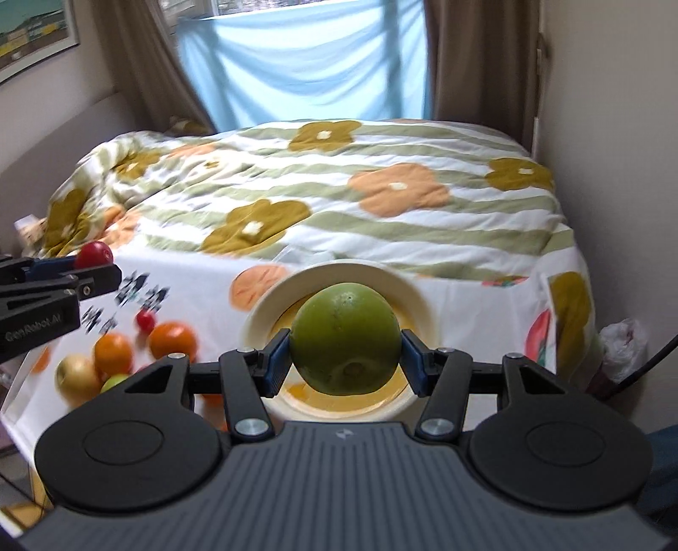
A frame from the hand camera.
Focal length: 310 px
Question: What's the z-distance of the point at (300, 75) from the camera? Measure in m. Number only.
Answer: 1.380

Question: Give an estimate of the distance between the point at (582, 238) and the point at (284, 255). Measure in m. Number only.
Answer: 0.924

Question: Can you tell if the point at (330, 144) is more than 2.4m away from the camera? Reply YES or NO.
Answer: NO

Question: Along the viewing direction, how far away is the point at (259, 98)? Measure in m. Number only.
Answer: 1.487

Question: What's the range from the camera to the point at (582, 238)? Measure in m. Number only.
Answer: 0.815

